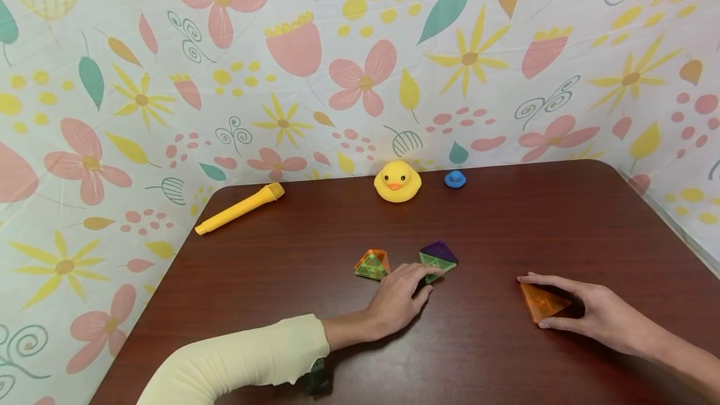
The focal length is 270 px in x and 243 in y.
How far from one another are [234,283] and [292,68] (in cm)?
46.8

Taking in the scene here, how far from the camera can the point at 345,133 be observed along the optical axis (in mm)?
583

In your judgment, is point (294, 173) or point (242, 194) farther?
point (242, 194)

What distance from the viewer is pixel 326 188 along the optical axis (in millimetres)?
722

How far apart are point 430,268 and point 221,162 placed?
1.954 ft

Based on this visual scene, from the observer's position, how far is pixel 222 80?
492mm

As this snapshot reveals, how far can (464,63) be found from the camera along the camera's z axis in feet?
1.438

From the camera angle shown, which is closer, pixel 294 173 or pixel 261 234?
pixel 261 234

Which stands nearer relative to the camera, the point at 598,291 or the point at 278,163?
the point at 598,291

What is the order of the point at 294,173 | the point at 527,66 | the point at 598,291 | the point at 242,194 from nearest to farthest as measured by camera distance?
the point at 598,291
the point at 527,66
the point at 294,173
the point at 242,194

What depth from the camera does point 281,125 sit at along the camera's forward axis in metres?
0.565

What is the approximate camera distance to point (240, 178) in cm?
75.6

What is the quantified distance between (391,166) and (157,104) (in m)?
0.518

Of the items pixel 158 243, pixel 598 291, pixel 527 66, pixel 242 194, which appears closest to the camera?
pixel 598 291

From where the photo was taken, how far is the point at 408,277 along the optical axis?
1.384 feet

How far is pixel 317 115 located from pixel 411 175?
246 millimetres

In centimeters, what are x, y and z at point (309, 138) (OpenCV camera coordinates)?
(-9.1, -15.9, 59.6)

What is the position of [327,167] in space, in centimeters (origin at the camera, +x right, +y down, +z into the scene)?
(-5.9, -10.2, 68.5)

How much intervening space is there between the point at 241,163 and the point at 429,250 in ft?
1.697

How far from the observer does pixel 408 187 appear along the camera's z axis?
23.32 inches

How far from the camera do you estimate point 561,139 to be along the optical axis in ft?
1.893

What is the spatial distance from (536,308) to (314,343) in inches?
13.56

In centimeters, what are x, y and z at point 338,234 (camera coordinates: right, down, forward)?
(-2.6, 7.9, 59.2)
